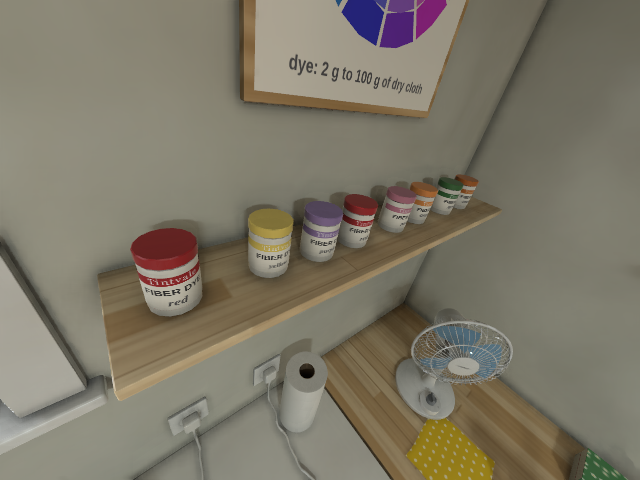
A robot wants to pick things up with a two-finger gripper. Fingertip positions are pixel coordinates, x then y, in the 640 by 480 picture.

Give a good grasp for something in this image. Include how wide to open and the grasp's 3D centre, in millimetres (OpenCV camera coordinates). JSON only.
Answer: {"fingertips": [[241, 235], [298, 239]], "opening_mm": 81, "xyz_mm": [-71, -3, 366]}

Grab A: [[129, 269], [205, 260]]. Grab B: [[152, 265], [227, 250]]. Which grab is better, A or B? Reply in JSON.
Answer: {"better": "A", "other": "finger_hits_object"}

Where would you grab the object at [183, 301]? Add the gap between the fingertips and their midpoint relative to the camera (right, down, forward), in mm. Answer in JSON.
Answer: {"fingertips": [[124, 274], [208, 257]], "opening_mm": 83, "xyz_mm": [-170, 29, 287]}

